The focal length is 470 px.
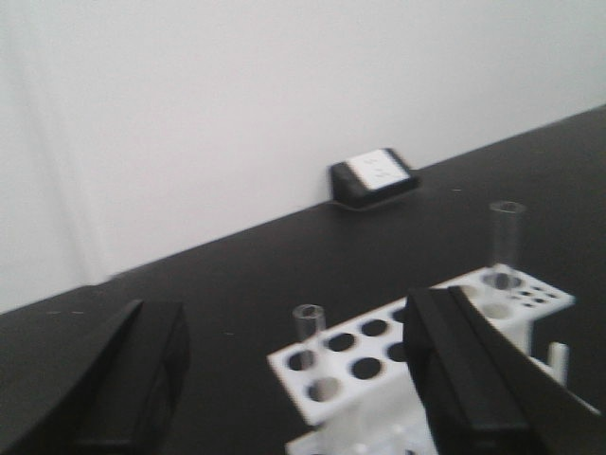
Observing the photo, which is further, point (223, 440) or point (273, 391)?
point (273, 391)

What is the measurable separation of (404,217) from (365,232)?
75 mm

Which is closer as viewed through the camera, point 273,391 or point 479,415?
point 479,415

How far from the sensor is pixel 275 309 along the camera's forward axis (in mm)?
558

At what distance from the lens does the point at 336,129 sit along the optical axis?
87.6 cm

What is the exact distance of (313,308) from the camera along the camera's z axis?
29.7cm

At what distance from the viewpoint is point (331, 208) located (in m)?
0.84

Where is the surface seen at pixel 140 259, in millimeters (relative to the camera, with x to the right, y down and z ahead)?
(-245, 82, 750)

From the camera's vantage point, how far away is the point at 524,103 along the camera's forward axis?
1.11m

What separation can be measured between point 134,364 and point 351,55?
82.9 cm

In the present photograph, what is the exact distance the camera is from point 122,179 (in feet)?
2.32

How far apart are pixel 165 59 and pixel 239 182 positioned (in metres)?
0.23

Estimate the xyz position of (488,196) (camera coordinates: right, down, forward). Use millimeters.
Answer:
(322, -20, 774)

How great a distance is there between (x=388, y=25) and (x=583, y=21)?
603mm

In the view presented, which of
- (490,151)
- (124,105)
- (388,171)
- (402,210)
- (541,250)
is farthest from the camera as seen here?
(490,151)

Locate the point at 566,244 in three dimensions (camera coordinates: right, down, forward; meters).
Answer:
(0.345, 0.045, 0.594)

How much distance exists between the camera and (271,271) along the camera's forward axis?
0.65 metres

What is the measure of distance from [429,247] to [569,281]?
17.3 centimetres

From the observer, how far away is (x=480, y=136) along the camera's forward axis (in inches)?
42.17

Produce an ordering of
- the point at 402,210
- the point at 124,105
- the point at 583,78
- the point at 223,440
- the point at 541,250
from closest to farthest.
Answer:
the point at 223,440 → the point at 541,250 → the point at 124,105 → the point at 402,210 → the point at 583,78

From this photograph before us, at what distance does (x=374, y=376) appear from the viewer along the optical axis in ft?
1.03

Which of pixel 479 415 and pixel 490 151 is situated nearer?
pixel 479 415

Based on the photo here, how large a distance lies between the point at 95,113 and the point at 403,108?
57.8 centimetres
